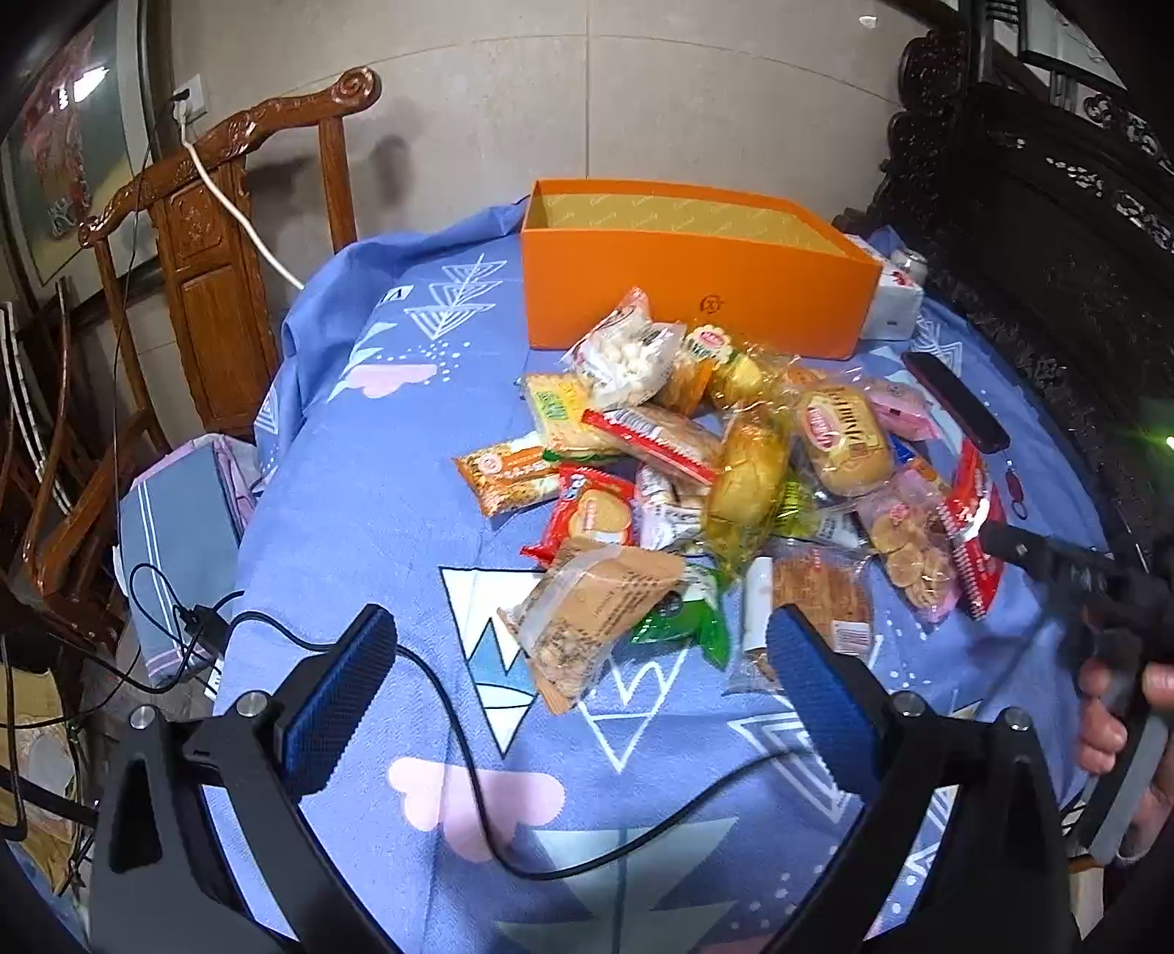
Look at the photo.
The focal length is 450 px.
In this image, which is closer: the brown cracker packet at pixel (595, 608) or the white carton at pixel (895, 300)?
the brown cracker packet
At what distance from the camera does the black phone at pixel (953, 403) appear? Report lengths in cm. No need to be exact. Write numbers in words.
thirty-six centimetres
The brown cracker packet at pixel (595, 608) width? Report lengths in cm. No need to be exact. Write numbers in words.
four centimetres
What is the Euclidean distance between the open orange box at pixel (696, 285) and the black phone at pixel (953, 403)? Report lengths in cm. No need to be exact. Write numbers in words.
thirty-two centimetres
Work out how far the white carton at pixel (895, 300) is from the brown cracker packet at pixel (595, 608). Report lengths in cm. No need to be exact. Write numbers in words.
forty-nine centimetres
Camera-to-open orange box at pixel (696, 285) range? Report lengths in cm. No need to be exact. Write numbers in words.
thirty-five centimetres
